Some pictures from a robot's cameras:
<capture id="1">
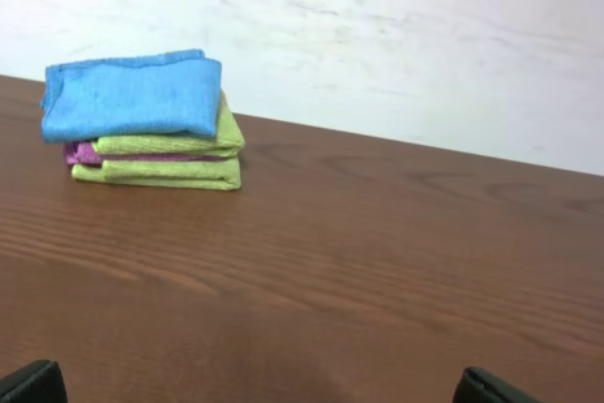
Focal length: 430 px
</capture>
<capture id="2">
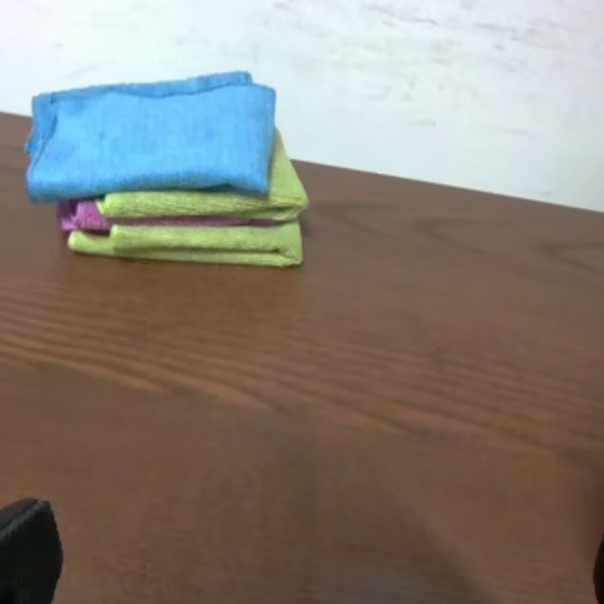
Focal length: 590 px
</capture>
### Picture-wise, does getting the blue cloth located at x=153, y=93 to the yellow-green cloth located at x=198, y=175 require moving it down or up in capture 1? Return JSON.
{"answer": "down"}

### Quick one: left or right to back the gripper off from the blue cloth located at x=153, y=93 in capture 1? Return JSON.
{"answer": "right"}

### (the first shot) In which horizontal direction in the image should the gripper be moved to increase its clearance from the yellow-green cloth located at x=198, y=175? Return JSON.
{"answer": "right"}

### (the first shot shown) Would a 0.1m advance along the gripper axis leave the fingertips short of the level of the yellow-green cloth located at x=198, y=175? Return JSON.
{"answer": true}

